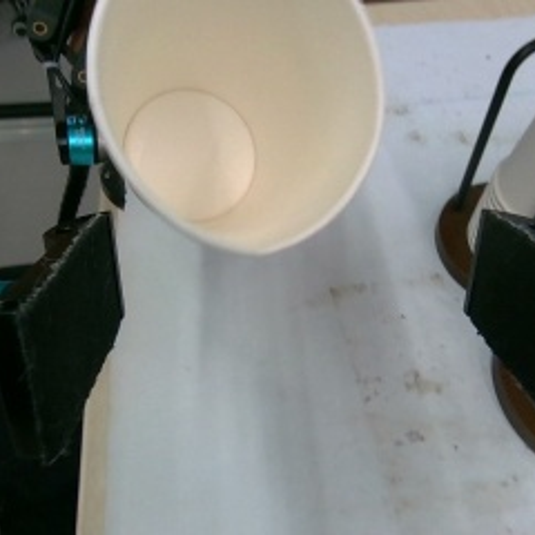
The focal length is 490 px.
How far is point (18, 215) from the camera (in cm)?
122.2
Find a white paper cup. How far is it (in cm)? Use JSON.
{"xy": [235, 83], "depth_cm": 15.2}
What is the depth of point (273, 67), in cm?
14.2
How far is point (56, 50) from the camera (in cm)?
17.9
